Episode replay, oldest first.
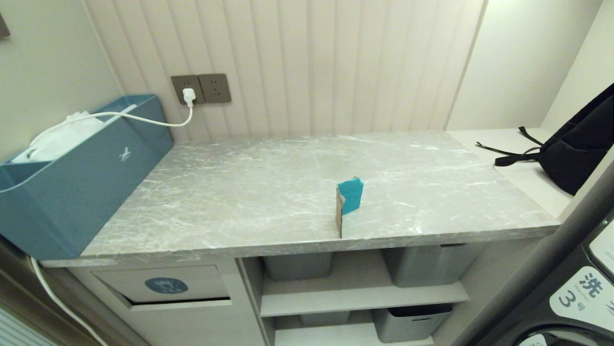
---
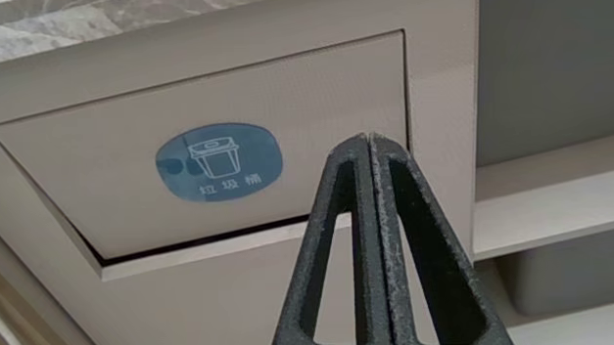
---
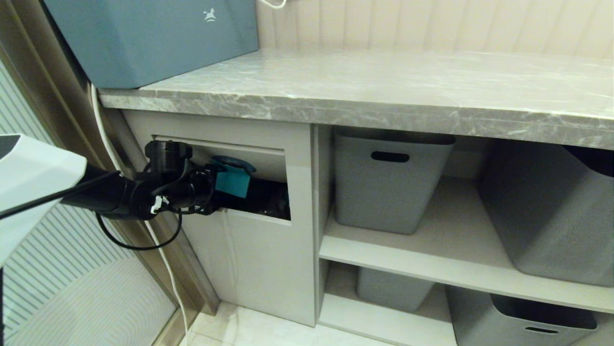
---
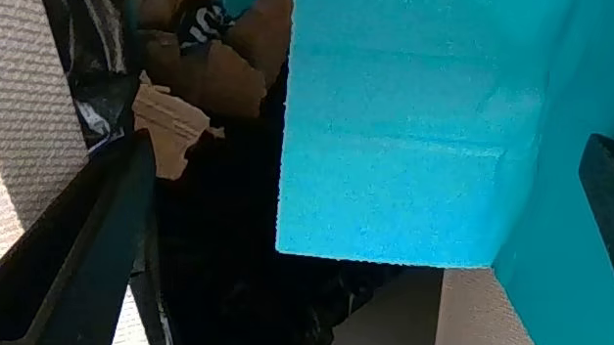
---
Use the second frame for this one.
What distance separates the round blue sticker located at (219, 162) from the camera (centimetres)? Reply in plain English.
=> 52.6 cm, roughly.
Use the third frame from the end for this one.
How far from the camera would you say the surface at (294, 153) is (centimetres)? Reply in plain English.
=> Maybe 53.5 cm.
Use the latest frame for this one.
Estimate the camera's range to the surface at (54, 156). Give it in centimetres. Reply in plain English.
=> Maybe 11.5 cm.
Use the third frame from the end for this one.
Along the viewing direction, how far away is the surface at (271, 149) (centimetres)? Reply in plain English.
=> Somewhere near 52.7 cm.
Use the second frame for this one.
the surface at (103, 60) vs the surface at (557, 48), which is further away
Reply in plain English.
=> Farther: the surface at (557, 48)
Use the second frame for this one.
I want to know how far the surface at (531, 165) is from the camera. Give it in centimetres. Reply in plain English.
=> Estimated at 76.1 cm.
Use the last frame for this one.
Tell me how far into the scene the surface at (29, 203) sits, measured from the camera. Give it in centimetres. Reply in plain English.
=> It's roughly 11.5 cm from the lens.
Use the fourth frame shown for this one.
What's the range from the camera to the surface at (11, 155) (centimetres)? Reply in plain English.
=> The surface at (11, 155) sits about 10.9 cm away.
